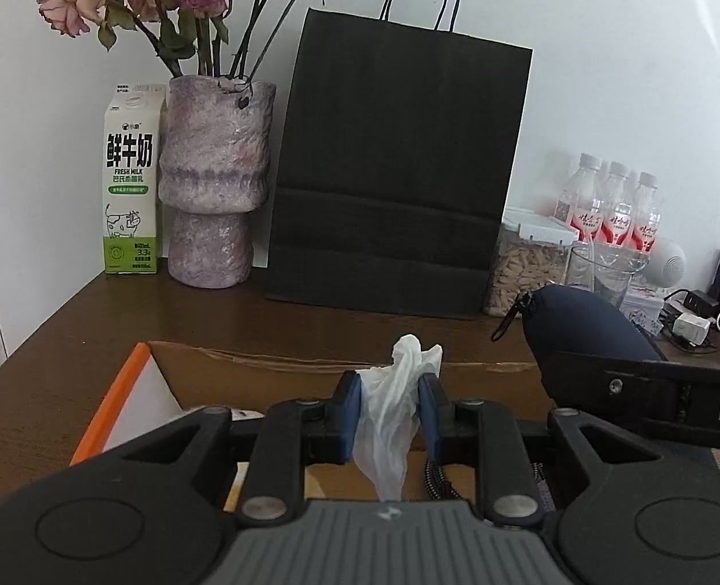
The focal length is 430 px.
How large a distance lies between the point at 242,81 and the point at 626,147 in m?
0.545

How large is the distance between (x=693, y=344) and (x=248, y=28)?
2.319 ft

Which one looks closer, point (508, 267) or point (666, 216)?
point (508, 267)

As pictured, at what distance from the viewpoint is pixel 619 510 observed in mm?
51

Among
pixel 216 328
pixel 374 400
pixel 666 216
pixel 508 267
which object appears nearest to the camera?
pixel 374 400

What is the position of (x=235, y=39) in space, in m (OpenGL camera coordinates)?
(-0.141, 0.272, -0.396)

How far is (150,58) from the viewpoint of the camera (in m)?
0.464

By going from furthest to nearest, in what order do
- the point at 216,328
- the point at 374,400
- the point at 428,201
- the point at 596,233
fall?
1. the point at 596,233
2. the point at 428,201
3. the point at 216,328
4. the point at 374,400

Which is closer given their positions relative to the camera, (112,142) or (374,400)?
(374,400)

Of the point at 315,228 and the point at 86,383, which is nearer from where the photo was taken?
the point at 86,383

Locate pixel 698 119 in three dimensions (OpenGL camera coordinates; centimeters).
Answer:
(56.7, 29.1, -51.2)

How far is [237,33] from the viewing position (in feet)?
1.314

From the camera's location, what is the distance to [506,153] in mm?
425

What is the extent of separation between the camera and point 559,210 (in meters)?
0.545

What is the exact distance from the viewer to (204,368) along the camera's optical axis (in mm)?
246

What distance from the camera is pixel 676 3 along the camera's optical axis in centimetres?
43.2

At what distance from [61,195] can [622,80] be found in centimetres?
86.3

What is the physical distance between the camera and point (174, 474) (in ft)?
0.221

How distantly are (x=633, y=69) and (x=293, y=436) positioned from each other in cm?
68.6

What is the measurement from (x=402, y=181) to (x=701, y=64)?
0.592m

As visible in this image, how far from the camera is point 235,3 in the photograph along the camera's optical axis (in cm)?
39.5

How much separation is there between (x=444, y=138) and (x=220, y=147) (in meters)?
0.236

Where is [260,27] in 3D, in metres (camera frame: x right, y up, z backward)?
(-0.125, 0.316, -0.438)
